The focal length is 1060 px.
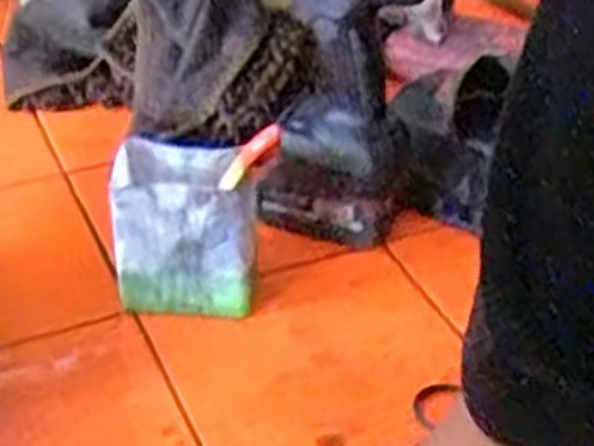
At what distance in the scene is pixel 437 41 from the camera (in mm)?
1036

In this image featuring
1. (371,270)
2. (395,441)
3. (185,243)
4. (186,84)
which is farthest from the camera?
(186,84)

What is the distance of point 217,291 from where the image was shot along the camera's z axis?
2.450 feet

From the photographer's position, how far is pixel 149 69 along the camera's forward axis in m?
0.96

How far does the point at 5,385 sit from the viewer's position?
0.71 metres

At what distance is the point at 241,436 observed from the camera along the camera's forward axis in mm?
677

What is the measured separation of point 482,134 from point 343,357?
24.7 centimetres

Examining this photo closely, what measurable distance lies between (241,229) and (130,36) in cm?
36.1

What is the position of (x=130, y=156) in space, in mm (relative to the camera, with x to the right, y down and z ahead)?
(-113, -46, 731)

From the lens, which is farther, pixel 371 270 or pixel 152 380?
pixel 371 270

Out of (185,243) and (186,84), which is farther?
(186,84)

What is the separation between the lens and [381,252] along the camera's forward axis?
831 millimetres

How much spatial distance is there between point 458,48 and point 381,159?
27.5cm

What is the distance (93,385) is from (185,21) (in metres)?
0.41

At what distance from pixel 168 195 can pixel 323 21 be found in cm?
16.8

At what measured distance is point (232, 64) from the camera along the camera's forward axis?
965 millimetres

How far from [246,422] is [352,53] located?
272 mm

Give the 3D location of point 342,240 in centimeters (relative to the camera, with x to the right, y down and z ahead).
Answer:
(3.5, 1.3, 82.4)

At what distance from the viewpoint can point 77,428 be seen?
69.1 centimetres

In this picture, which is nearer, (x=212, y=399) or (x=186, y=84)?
(x=212, y=399)

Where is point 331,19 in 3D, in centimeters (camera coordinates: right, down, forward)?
(2.5, -14.4, 74.6)

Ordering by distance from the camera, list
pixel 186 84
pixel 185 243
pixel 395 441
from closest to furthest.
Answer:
pixel 395 441 → pixel 185 243 → pixel 186 84

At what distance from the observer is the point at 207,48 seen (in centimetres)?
98.4
